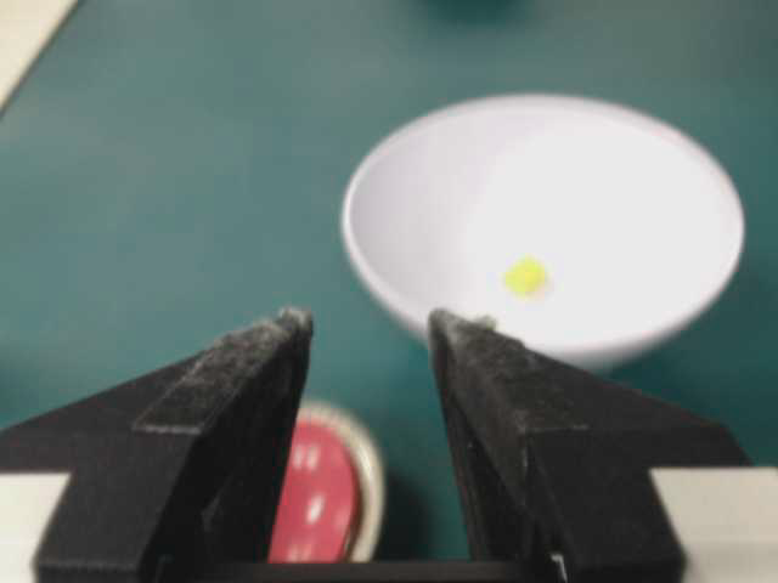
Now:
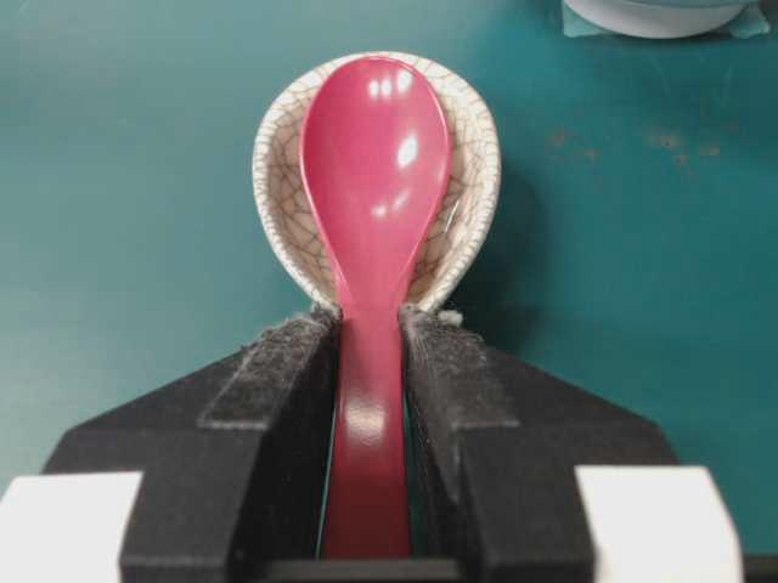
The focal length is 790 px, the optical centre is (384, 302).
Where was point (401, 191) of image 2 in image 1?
[308, 542]
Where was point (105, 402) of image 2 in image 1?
out of view
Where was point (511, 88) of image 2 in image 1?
[415, 420]
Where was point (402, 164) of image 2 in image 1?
[312, 517]
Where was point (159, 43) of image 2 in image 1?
[152, 367]
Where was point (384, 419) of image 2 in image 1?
out of view
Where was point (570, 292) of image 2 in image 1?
out of view
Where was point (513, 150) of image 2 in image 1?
[411, 478]
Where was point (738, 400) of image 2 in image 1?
out of view
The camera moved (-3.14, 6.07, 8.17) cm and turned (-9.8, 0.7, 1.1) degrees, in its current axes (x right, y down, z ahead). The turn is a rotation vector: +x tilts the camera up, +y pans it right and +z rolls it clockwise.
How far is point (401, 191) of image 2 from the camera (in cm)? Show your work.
In image 1: (308, 542)
Lens distortion: small
Without the rotation = (308, 542) rotated by (9.8, -0.7, -1.1) degrees = (304, 402)
Parallax in y = 402 - 191 = 211 px
Pixels from centre = 402 - 302 = 100 px
Depth = (focal length * move down - pixels from centre * move ahead) / parallax = (790 * 6.07 - 100 * 8.17) / 211 = (4795.3 - 817) / 211 = 3978.3 / 211 = 18.9 cm
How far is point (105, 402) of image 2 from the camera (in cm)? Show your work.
In image 1: out of view, so can't triangulate
Depth ≈ 19.6 cm
